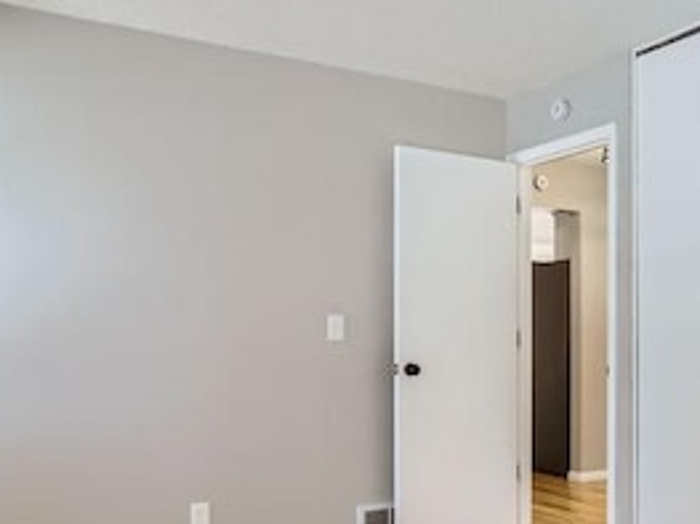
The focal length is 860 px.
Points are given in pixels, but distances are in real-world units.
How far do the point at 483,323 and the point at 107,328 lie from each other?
189 cm

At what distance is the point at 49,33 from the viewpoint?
12.8 ft

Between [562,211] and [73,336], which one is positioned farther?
[562,211]

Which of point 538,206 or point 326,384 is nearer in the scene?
point 326,384

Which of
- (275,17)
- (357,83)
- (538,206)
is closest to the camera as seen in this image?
(275,17)

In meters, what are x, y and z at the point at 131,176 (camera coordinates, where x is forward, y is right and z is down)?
(3.97, -0.93, -0.36)

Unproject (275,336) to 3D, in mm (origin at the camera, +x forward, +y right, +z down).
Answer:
(4197, -343, 367)

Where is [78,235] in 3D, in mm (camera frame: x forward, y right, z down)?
(3856, -1131, -100)

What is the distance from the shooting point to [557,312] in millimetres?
6735

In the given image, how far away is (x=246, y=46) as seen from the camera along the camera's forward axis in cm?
420

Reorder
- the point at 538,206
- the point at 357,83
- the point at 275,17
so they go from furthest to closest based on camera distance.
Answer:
1. the point at 538,206
2. the point at 357,83
3. the point at 275,17

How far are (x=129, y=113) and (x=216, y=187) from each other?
1.59 ft

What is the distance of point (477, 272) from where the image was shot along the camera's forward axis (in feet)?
15.0

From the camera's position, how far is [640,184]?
12.7ft

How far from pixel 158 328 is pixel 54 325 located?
1.38ft

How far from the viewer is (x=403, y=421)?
14.2ft

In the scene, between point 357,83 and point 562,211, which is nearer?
point 357,83

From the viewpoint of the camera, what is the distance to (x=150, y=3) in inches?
146

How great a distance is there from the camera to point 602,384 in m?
6.40

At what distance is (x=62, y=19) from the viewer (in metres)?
3.92

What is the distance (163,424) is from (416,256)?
58.1 inches

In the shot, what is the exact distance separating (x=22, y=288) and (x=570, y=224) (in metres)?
4.26

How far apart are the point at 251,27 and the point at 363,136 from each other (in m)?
0.84
